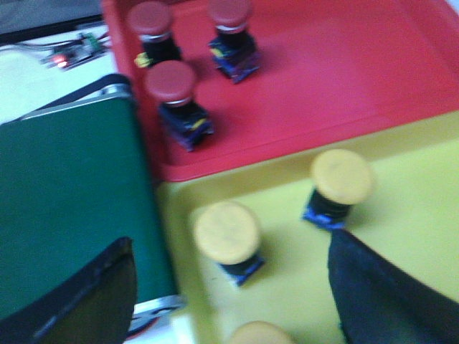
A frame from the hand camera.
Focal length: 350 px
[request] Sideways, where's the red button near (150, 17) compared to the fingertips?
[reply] 6.7 cm to the left.
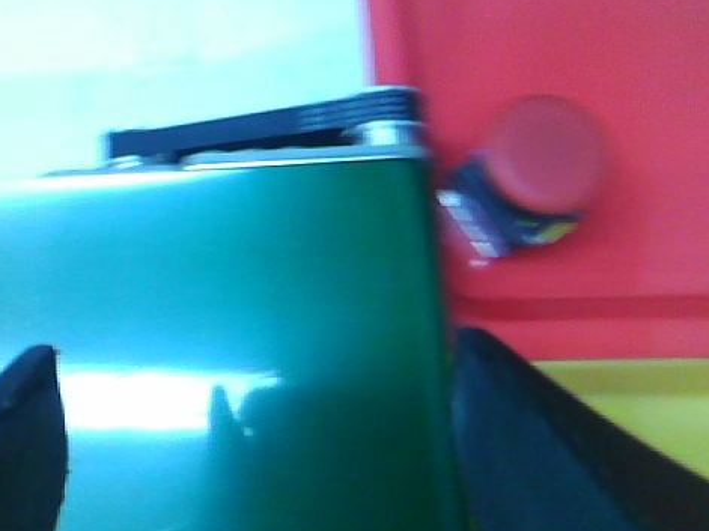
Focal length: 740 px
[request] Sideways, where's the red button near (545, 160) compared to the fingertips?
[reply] 8.7 cm to the right.
